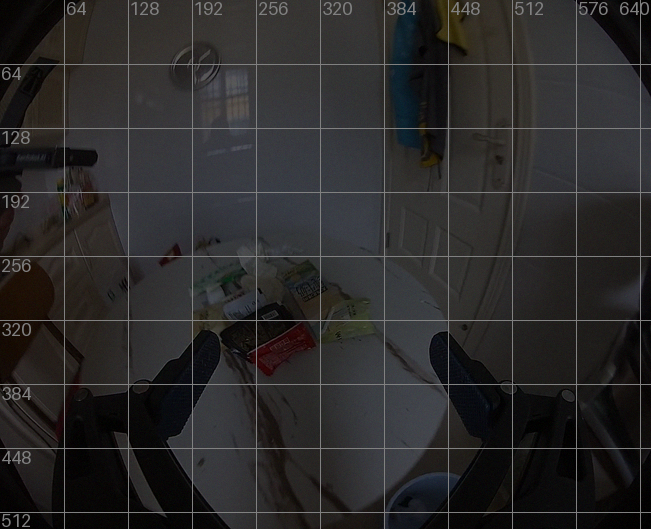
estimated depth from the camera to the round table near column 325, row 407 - 21.9cm
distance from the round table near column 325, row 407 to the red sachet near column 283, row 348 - 8.1cm
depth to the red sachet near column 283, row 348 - 26.6cm
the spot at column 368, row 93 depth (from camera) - 126.3cm
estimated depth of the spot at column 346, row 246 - 52.7cm
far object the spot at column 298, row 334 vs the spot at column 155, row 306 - the spot at column 155, row 306
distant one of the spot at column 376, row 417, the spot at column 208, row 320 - the spot at column 208, row 320
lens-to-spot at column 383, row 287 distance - 39.4cm
